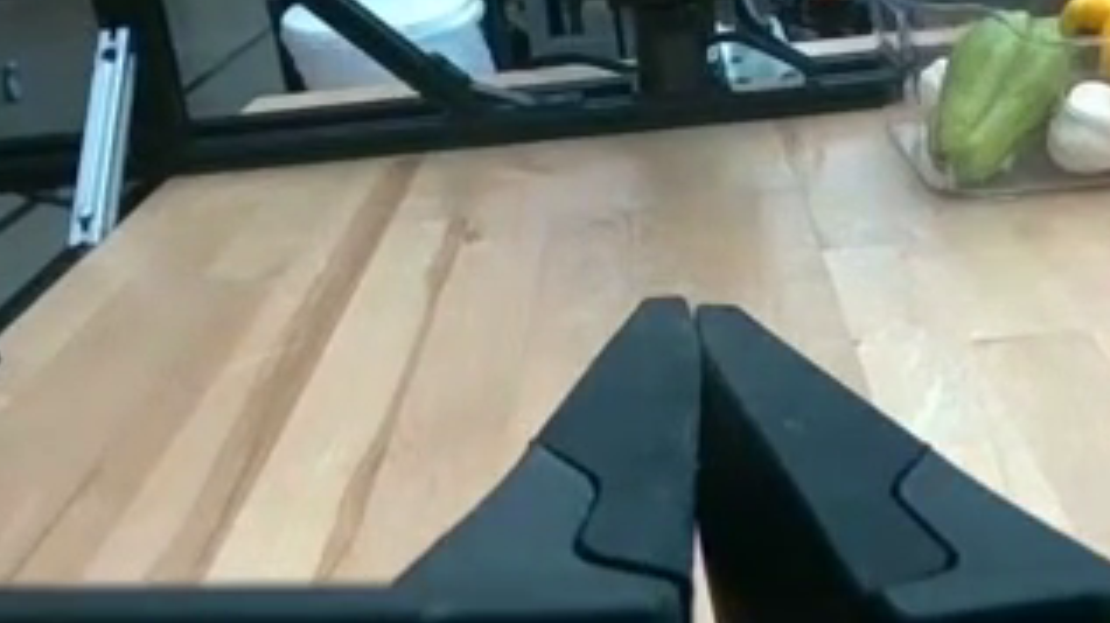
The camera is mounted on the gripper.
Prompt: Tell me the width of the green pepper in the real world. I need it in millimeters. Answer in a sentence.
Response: That'd be about 55mm.

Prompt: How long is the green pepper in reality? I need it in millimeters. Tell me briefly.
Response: Estimated 91mm.

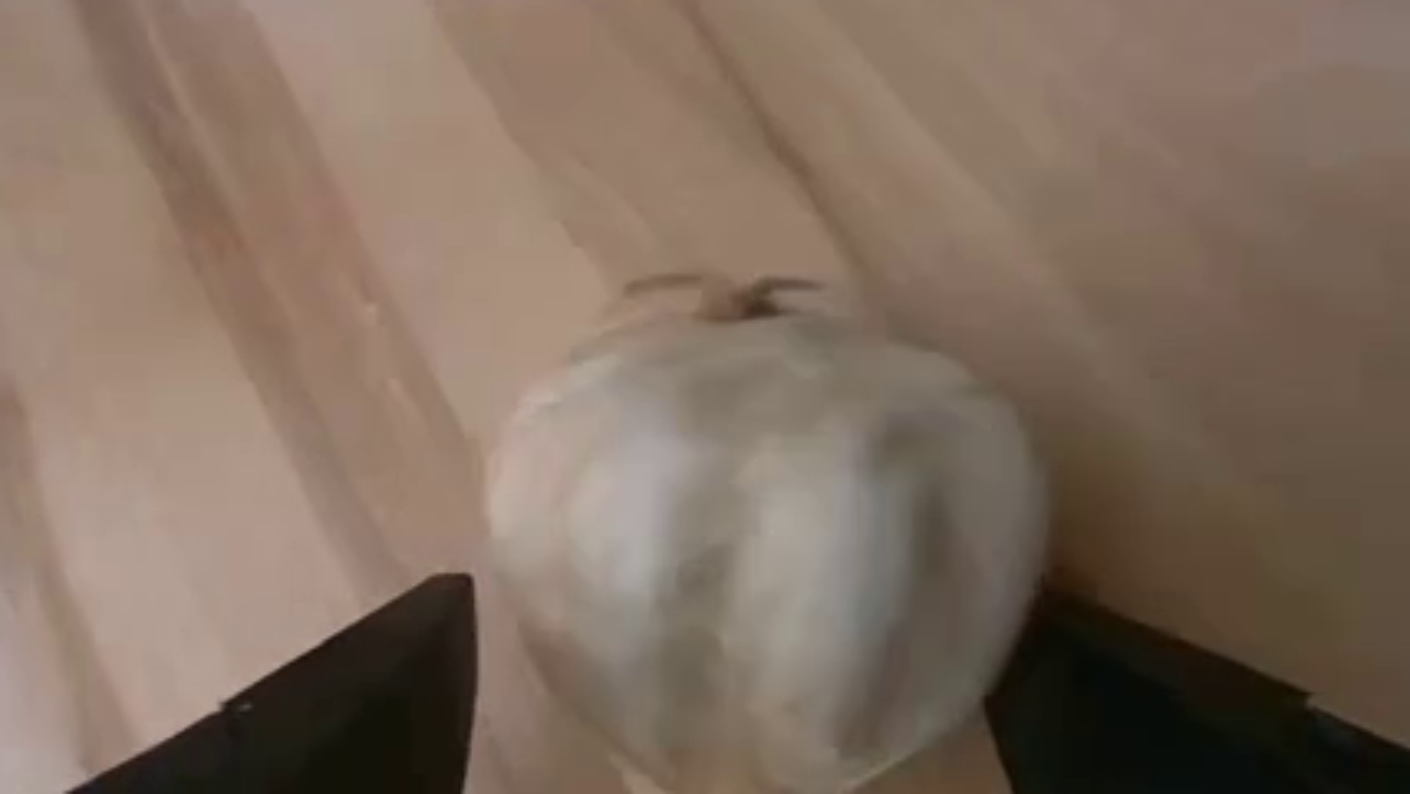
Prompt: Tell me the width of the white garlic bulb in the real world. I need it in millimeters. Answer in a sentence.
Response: That'd be about 46mm.

